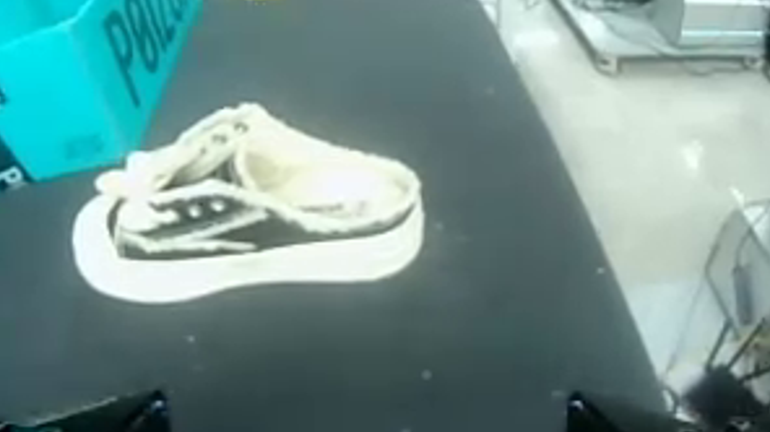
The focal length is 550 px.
Prompt: Which of the two, the sneaker or the teal box at (40, 87), is further from the camera? Reply in plain English.
Response: Of the pair the sneaker and the teal box at (40, 87), the one farther out is the teal box.

Prompt: Can I get the width of the sneaker? Round it. Reply in plain English.
Response: The estimated width of the sneaker is 12 cm.

Prompt: What is the true 3D distance from the sneaker at (240, 204) to the teal box at (40, 87)? Round it. Reply in plain English.
Response: Between the sneaker at (240, 204) and the teal box at (40, 87), the distance is 28 cm.

